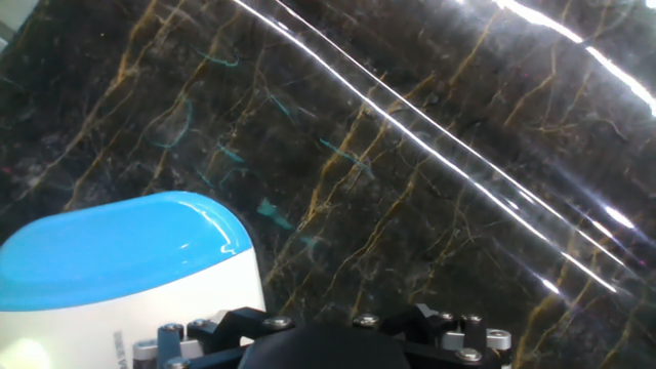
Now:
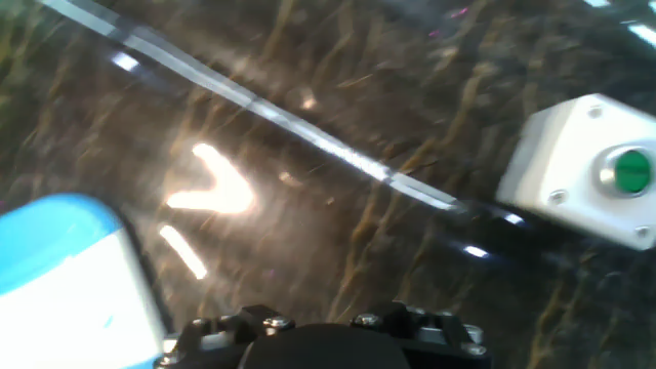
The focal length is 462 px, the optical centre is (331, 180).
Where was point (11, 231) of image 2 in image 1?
[119, 224]
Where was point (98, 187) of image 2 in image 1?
[227, 191]
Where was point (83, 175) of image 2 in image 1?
[212, 175]
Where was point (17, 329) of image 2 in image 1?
[102, 350]
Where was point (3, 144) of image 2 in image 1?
[125, 119]
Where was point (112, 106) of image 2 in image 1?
[264, 101]
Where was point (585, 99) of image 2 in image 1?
out of view
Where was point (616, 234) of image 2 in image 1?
out of view
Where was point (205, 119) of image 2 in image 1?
[369, 137]
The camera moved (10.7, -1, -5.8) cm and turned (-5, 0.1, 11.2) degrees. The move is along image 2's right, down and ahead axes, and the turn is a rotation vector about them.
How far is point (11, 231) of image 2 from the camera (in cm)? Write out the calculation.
Match in image 1: (119, 224)
Lens distortion: small
Corrected for the turn = (119, 224) rotated by (5, -0.1, -11.2) degrees = (128, 224)
Shift in x = 128 − 11 = 117 px
Pixels from centre = 128 − 331 = -203 px
Depth = (focal length × move right − pixels from centre × move ahead) ÷ shift = (462 × 10.7 − (-203) × (-5.8)) ÷ 117 = (4943.4 − 1177.4) ÷ 117 = 3766 ÷ 117 = 32.2 cm
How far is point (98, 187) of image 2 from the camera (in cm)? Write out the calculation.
Match in image 1: (227, 191)
Lens distortion: small
Corrected for the turn = (227, 191) rotated by (5, -0.1, -11.2) degrees = (226, 171)
Shift in x = 226 − 98 = 128 px
Pixels from centre = 226 − 331 = -105 px
Depth = (focal length × move right − pixels from centre × move ahead) ÷ shift = (462 × 10.7 − (-105) × (-5.8)) ÷ 128 = (4943.4 − 609) ÷ 128 = 4334.4 ÷ 128 = 33.9 cm
